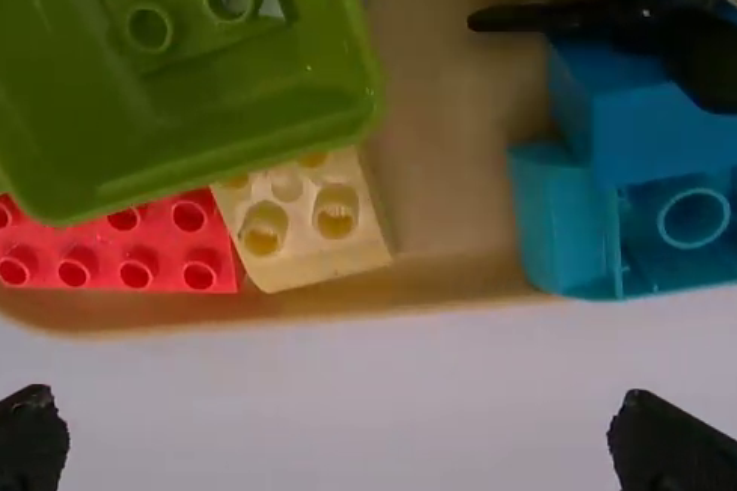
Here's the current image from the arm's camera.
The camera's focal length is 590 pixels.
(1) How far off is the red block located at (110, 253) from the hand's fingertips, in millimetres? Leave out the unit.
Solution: 79
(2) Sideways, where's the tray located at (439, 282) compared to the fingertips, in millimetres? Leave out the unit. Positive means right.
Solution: +26
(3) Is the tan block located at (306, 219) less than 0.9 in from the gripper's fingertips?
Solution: no
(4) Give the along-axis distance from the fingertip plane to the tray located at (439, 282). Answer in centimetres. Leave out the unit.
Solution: 5.5
